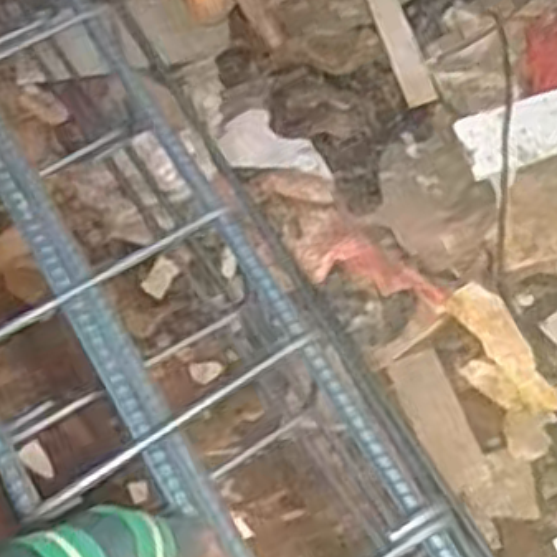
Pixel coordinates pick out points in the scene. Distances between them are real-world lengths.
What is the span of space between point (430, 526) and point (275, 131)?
24.08 inches

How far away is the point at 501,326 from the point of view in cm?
150.4

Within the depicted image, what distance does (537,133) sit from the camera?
1.529 metres

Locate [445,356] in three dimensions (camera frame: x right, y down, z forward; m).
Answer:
(0.236, 0.109, 1.491)

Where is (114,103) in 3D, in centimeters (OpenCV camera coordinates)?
(-27.3, -29.3, 176.5)

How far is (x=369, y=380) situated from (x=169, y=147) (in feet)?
1.608

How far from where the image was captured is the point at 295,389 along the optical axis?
4.790ft

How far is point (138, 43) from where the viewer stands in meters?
1.811

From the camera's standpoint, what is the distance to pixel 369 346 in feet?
4.908

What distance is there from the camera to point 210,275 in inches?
61.53

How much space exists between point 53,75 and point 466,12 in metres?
0.712

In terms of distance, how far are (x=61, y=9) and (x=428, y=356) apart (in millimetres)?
908

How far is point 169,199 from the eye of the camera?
5.372 ft

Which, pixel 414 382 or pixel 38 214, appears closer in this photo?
pixel 414 382

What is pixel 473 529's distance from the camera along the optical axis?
1395 millimetres

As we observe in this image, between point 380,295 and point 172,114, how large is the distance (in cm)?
46.6

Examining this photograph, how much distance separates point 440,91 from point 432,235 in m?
0.234

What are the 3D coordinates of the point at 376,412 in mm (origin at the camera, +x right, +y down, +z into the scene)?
(137, 186, 1485)

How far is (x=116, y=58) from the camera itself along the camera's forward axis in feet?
5.906
